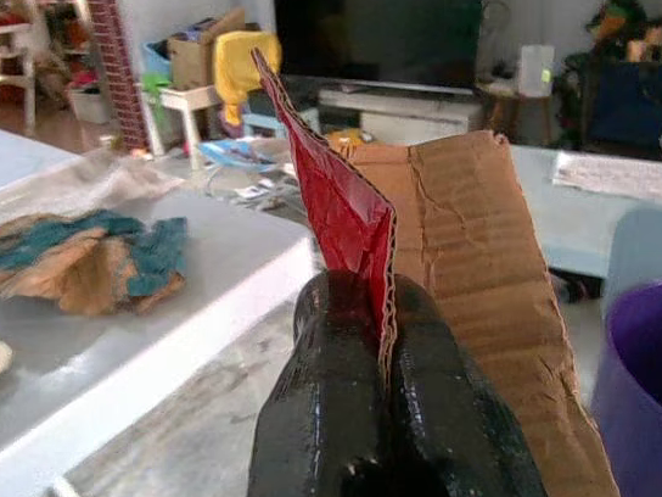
Input: How far back from the lens is point (433, 255)? Measure in centimetres. Return JSON.
Output: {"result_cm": 13.4}
Input: What is the distance between point (31, 208) and point (557, 368), measured point to point? Measure in centimetres. Return JSON.
Output: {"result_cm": 52.0}
Input: What depth does the camera see point (31, 208) at? Measure in centimetres. Return JSON.
Output: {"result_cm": 48.9}
Input: As seen in the photo, which lies farther from the camera: point (557, 368) or point (256, 281)? Return JSON.
Output: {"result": "point (256, 281)"}
Input: For this image, determine the depth of point (37, 215). Measure in centimetres. Return JSON.
Output: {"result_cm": 36.7}
Input: Of point (428, 156) and point (186, 361), which has the smaller depth? Return JSON.
Output: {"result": "point (428, 156)"}
Input: Based on this photo, what's the distance between point (37, 215) and point (428, 156)? Measure in centimetres. Return JSON.
Output: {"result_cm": 32.9}
